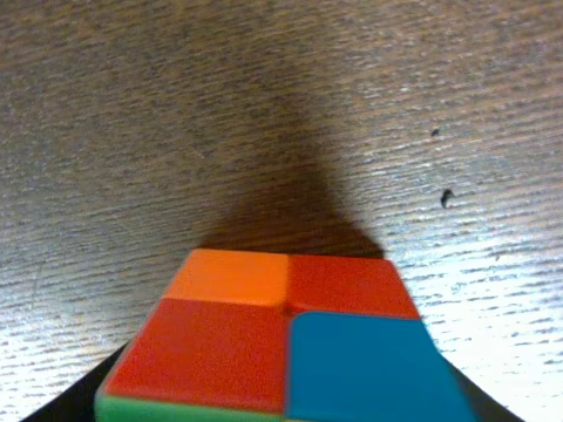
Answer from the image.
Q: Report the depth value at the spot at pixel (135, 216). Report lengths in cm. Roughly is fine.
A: 9 centimeters.
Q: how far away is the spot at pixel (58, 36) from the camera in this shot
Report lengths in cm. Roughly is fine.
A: About 8 centimeters.
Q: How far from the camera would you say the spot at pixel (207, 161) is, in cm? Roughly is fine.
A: About 9 centimeters from the camera.
